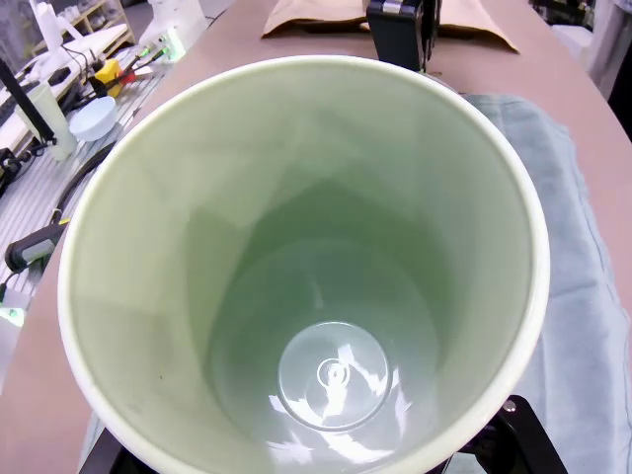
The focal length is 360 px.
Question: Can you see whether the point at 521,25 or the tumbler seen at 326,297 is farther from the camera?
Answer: The point at 521,25

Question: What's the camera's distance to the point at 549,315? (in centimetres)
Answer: Roughly 19.0 centimetres

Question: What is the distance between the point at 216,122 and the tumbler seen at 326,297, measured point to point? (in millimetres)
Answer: Roughly 95 millimetres

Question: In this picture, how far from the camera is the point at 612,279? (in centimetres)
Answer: Roughly 20.8 centimetres

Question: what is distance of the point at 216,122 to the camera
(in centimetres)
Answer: Roughly 11.0 centimetres

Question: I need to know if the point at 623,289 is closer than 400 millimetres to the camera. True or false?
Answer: True

